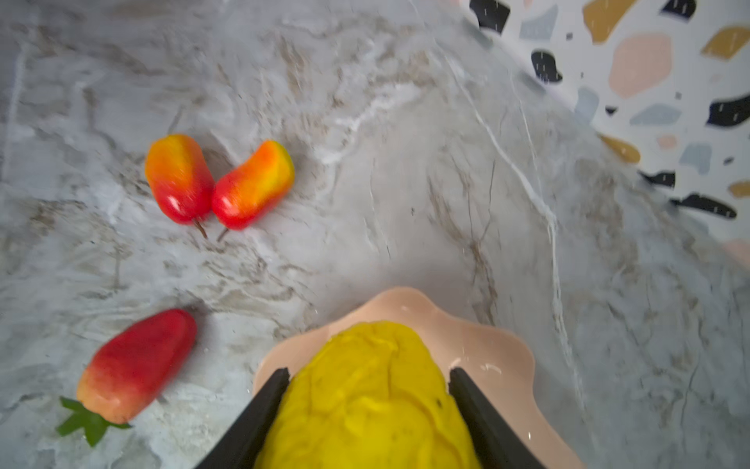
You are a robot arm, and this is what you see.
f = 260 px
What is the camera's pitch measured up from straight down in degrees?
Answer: 14
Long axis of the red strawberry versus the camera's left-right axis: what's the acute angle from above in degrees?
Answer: 49
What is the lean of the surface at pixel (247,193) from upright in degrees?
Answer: 75
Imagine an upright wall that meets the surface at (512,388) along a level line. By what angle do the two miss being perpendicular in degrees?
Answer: 46
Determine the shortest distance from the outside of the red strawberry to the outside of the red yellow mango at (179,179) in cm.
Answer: 6
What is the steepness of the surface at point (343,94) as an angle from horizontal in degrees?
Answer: 0
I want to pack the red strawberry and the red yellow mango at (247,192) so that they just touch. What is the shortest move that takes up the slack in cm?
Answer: 7
